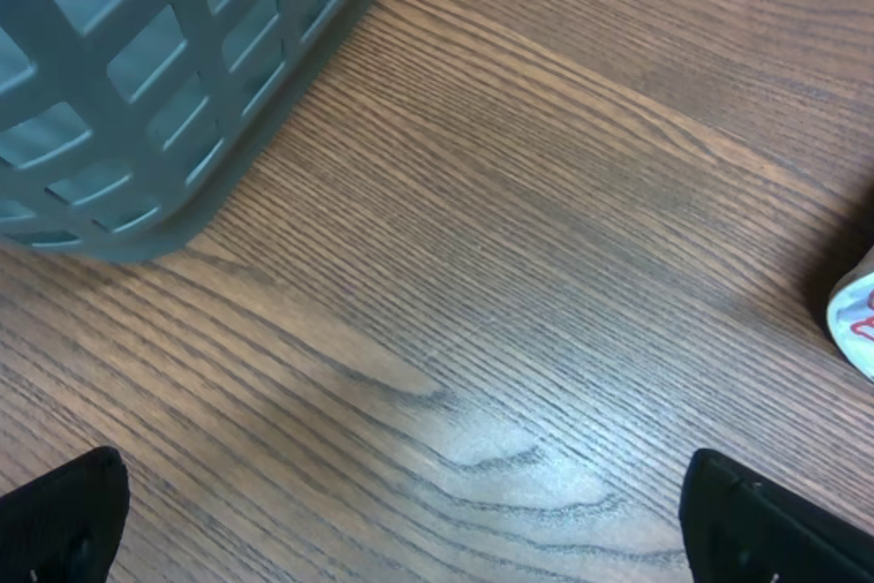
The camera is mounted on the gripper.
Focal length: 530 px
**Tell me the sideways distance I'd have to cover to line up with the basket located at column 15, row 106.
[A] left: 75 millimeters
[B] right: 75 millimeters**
A

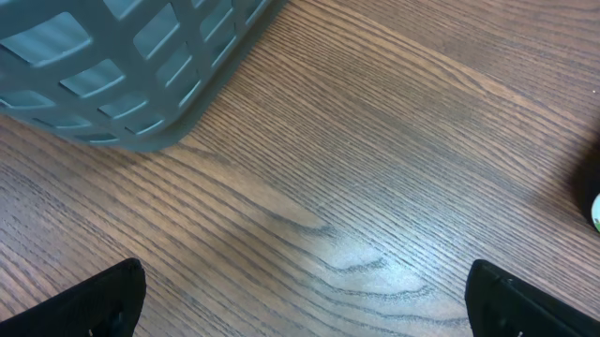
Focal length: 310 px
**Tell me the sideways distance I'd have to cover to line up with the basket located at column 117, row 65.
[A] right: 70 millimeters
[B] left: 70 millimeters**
B

